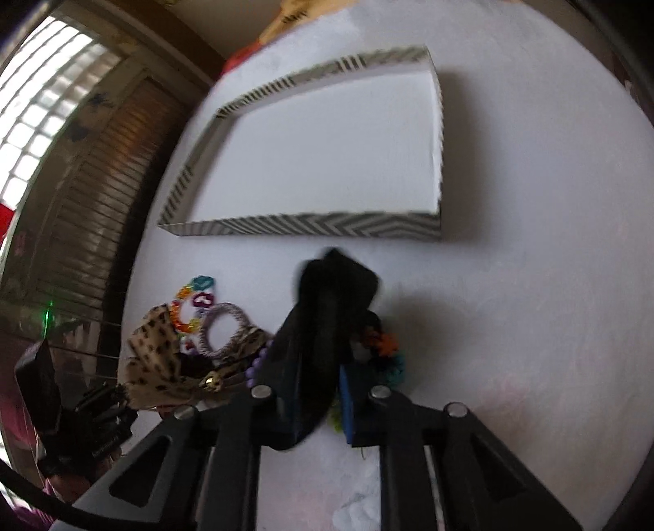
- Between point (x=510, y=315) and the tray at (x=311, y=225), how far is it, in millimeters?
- About 135 millimeters apart.
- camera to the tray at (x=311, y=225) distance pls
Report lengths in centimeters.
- Looks like 16.0 centimeters.
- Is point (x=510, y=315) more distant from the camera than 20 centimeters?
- no
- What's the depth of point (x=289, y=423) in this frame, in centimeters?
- Approximately 6.8 centimeters.
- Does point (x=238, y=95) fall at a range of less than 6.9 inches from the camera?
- no
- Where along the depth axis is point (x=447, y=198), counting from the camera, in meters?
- I'd say 0.143 meters.
